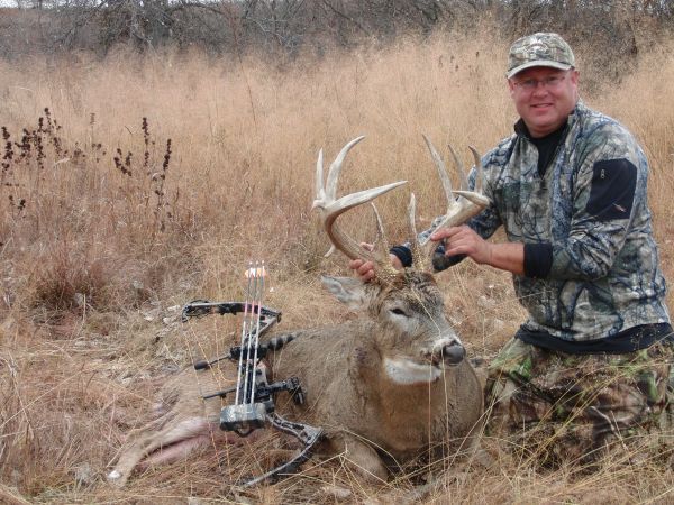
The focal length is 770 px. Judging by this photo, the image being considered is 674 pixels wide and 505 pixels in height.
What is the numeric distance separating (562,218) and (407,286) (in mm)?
754

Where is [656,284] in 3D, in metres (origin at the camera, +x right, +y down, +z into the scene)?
(1.35, 0.14, 3.23)

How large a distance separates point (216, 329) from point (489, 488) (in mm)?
2141

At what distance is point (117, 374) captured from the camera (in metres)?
4.15

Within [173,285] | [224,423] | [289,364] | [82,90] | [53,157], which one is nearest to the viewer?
[224,423]

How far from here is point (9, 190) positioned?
5629mm

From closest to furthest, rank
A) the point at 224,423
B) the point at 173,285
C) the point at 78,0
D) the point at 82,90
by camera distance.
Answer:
the point at 224,423
the point at 173,285
the point at 82,90
the point at 78,0

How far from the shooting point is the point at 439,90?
8000 millimetres

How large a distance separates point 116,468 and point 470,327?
2.27m

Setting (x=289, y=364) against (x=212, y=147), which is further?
(x=212, y=147)

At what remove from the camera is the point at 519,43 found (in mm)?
3262

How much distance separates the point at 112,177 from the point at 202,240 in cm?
122

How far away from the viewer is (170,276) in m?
5.11

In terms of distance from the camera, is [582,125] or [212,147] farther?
[212,147]

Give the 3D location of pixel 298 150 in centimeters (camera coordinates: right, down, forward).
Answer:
(-35, -91, 683)

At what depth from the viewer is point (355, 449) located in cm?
321

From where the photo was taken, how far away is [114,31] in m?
14.4

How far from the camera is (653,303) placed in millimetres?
3209

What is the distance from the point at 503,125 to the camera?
6.95 m

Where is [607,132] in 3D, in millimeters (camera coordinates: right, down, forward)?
(1090, -483, 3088)

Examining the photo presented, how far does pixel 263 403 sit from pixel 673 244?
11.4 feet

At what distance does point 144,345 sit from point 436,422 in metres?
1.97

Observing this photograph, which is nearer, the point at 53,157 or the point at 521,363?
the point at 521,363
